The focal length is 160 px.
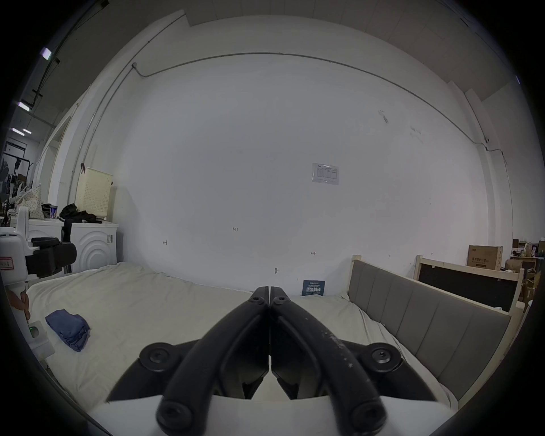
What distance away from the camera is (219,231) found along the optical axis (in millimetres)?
1210

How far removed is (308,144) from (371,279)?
44.18 inches

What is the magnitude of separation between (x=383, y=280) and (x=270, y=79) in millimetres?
2003

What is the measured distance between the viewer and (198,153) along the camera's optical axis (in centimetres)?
125.3

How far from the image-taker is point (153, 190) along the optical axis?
1.242 metres

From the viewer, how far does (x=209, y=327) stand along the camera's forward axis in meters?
0.588

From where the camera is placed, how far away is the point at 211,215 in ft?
4.001

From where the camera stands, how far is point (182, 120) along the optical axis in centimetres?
127.8

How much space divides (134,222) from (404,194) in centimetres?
267.6

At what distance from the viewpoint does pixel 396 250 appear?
1.178m

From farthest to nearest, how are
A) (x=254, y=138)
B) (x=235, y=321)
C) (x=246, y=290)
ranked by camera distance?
1. (x=254, y=138)
2. (x=246, y=290)
3. (x=235, y=321)

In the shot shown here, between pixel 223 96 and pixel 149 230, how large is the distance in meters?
1.499

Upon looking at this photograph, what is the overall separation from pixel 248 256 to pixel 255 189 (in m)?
0.514

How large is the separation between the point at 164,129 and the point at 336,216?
188.2 centimetres

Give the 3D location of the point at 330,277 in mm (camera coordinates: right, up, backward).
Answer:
(462, -469, -1176)

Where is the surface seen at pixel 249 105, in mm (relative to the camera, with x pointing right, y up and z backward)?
(-223, 1069, -1273)

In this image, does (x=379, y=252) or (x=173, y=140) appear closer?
(x=379, y=252)

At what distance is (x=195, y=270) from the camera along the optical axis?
3.893 ft

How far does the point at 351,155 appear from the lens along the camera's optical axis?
1239mm

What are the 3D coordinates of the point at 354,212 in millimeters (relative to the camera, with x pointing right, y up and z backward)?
(670, 52, -1210)

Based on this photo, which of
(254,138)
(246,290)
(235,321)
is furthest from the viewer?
(254,138)

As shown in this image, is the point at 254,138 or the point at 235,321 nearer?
the point at 235,321

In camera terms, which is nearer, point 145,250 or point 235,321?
point 235,321
